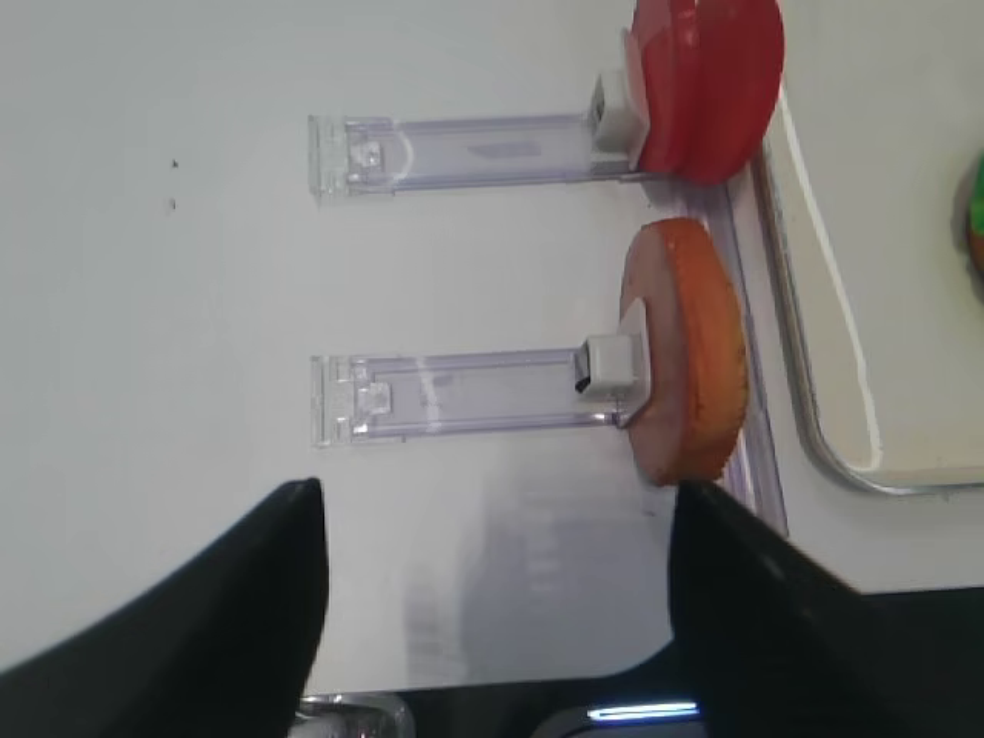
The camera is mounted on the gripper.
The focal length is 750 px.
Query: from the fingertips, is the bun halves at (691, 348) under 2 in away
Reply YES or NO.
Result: NO.
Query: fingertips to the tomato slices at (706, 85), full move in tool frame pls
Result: Right 3.1 in; up 2.1 in; forward 7.6 in.
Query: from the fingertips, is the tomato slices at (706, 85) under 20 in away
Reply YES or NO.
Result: YES.
